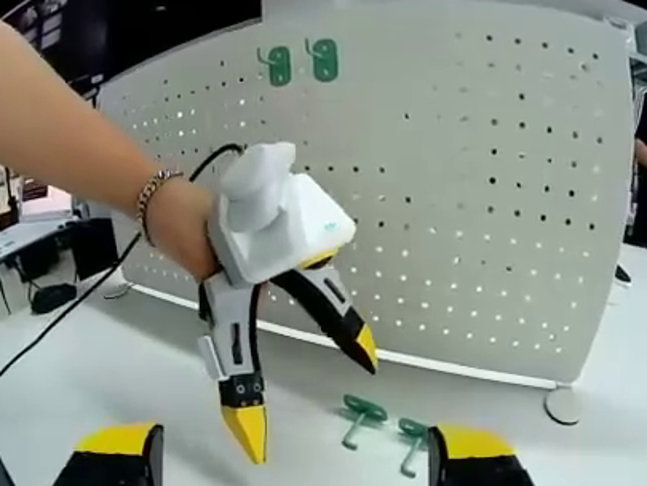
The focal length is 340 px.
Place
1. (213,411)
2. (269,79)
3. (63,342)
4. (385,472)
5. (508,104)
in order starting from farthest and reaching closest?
(63,342) → (269,79) → (213,411) → (508,104) → (385,472)

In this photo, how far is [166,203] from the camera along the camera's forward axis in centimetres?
21.8

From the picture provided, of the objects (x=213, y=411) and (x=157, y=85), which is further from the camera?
(x=157, y=85)

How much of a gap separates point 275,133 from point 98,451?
0.329m

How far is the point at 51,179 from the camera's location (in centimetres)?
18.3

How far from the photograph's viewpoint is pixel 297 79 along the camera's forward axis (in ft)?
1.035

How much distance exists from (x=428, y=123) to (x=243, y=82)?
20.4 centimetres

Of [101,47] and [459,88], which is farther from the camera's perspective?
[101,47]

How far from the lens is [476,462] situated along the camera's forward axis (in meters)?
0.074

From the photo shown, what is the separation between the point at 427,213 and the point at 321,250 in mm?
153

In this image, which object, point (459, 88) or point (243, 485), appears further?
point (459, 88)

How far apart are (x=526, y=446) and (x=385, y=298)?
0.690 feet

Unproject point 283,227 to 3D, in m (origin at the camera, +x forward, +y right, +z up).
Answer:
(0.181, -0.021, 0.008)

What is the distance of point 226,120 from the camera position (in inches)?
14.33

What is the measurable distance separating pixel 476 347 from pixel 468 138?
0.207 metres

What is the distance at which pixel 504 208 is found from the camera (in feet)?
0.892

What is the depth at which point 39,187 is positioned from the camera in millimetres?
686

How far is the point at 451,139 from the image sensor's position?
27.6 centimetres

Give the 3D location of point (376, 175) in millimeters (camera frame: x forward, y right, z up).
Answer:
(314, 50, 64)

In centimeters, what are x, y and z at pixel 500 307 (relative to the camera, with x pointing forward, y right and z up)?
(29.5, 17.5, -5.9)

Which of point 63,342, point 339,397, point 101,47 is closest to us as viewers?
point 339,397

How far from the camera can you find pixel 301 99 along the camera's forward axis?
32.2 centimetres

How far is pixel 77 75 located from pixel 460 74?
29.13 inches
